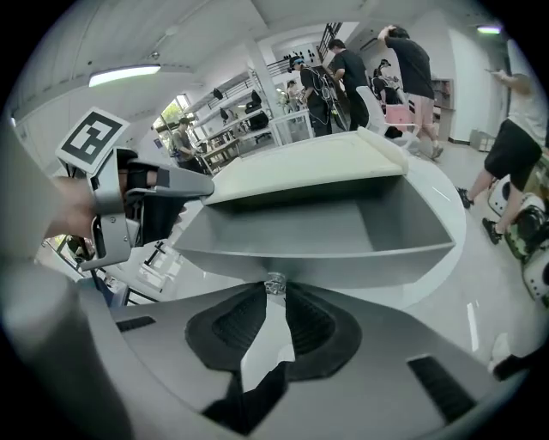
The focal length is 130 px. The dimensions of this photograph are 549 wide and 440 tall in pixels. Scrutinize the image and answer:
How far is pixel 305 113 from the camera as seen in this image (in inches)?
59.88

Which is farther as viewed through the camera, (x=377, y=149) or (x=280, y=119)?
(x=280, y=119)

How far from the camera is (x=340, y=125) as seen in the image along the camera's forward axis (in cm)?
143.8

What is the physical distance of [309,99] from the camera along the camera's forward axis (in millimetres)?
1357

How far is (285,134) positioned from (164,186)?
306.7cm

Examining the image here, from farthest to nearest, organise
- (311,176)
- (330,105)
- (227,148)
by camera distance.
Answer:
(227,148) > (330,105) > (311,176)

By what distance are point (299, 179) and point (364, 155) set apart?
78 mm

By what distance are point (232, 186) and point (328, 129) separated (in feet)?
6.738

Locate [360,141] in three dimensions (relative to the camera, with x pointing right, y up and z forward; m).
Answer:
(0.119, 0.109, 0.147)

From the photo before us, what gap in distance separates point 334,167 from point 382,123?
1.238 meters

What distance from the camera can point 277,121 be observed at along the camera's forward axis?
1.647 metres

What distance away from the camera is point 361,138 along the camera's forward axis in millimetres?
154

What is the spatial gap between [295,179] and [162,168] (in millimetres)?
140

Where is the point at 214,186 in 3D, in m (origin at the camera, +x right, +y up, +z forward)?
(-0.086, 0.044, 0.166)

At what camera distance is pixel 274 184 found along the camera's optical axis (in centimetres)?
12.9

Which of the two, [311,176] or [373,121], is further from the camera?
[373,121]

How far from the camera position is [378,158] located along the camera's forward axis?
104 mm

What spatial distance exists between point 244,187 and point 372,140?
171mm

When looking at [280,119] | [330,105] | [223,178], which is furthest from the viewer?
[280,119]

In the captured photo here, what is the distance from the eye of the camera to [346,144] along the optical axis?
15.1cm

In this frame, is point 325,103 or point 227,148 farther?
point 227,148

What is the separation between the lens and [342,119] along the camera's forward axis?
4.616ft

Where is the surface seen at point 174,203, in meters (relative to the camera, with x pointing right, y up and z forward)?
(-0.129, 0.020, 0.140)
